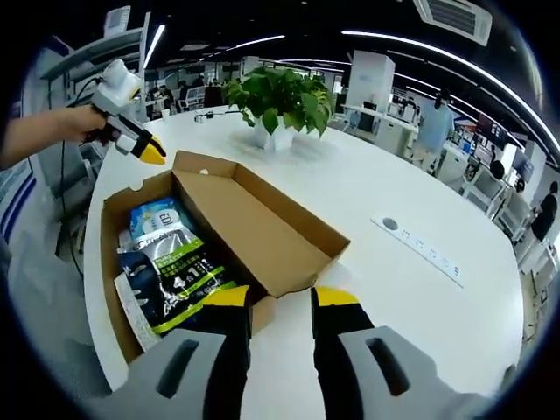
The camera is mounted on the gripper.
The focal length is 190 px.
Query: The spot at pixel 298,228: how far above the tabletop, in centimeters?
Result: 2.2 centimeters
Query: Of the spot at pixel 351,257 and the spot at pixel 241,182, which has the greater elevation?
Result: the spot at pixel 241,182
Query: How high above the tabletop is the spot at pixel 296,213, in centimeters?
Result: 3.9 centimeters
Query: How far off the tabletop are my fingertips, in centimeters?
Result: 11.6 centimeters
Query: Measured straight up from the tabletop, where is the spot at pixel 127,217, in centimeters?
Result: 4.0 centimeters
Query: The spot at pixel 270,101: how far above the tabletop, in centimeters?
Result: 17.6 centimeters
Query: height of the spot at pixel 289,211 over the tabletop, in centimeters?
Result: 3.6 centimeters
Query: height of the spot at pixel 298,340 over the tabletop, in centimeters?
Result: 0.0 centimeters
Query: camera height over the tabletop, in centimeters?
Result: 23.8 centimeters
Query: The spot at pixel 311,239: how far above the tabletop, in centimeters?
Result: 2.1 centimeters
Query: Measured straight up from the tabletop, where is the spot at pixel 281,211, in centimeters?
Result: 2.8 centimeters
